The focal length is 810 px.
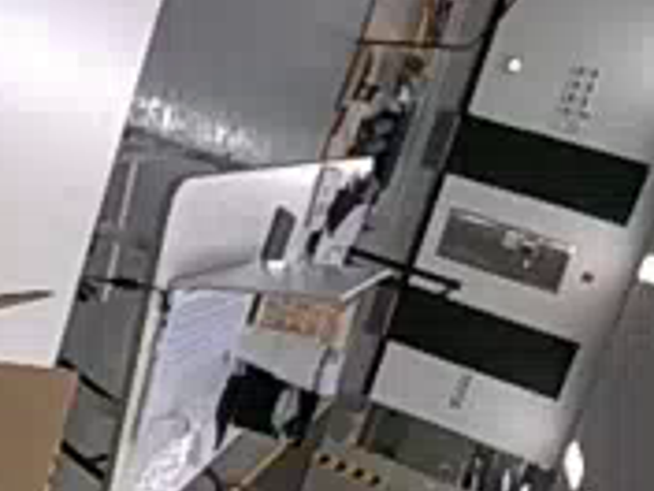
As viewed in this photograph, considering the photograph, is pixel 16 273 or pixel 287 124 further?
pixel 287 124

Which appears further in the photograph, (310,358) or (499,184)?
(499,184)

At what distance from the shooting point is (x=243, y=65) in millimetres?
3090

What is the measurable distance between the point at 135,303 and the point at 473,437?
821.6 cm

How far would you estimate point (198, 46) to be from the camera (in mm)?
2687

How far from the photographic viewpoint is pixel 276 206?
4.754 feet

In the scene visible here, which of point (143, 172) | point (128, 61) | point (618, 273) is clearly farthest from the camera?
point (618, 273)

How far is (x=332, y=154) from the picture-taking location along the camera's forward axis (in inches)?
180.86

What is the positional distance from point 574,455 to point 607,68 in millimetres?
4503

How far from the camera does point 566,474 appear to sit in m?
9.417

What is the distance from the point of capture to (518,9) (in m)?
10.116

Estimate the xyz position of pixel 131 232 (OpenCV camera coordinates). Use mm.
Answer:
(-602, -39, 2438)

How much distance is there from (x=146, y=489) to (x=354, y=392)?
30.148 ft

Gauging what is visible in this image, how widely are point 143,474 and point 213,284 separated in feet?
1.028

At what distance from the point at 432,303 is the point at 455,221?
1.056 metres

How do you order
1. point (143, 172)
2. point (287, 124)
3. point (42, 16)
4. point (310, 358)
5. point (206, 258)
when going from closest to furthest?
point (42, 16) < point (206, 258) < point (310, 358) < point (143, 172) < point (287, 124)

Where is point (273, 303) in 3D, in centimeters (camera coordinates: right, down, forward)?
(-10.5, 11.0, 151.6)

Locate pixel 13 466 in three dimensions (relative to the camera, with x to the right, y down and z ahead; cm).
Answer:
(-11.8, 8.3, 28.5)

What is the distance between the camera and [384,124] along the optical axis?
5.443m

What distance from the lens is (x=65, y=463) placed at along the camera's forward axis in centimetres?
269.3

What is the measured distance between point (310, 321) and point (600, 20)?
9.416 metres

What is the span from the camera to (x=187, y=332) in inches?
45.14
